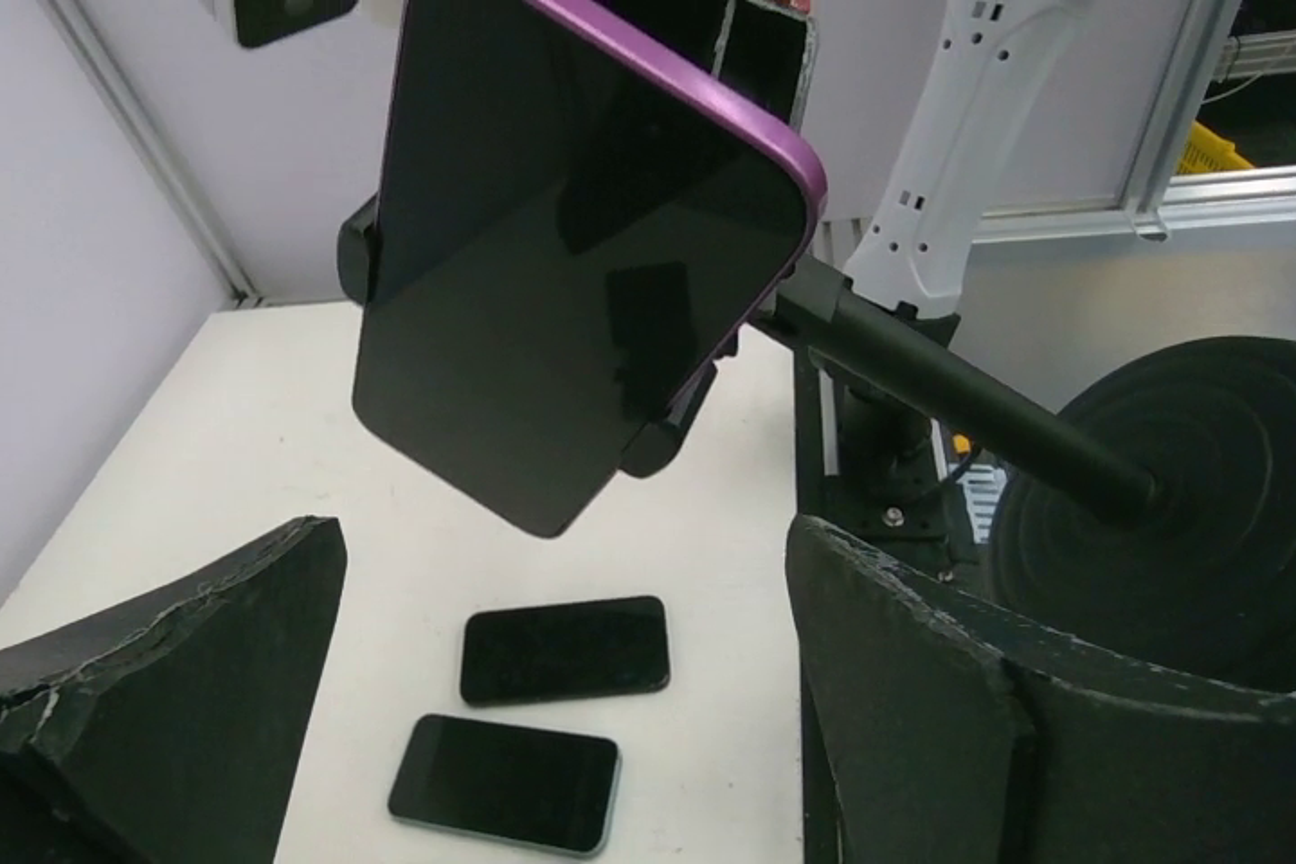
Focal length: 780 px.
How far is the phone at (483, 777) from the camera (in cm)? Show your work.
Actual size ≈ 14.2 cm
Edge pixels: (401, 762), (610, 801)
Size in pixels = √((610 − 401)² + (801 − 762)²) = 213 px
Distance from the camera = focal length × actual size ÷ size in pixels = 780 × 14.2 ÷ 213 = 52.0 cm
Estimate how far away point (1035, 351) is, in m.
0.659
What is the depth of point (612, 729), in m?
0.511
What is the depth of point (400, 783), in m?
0.509
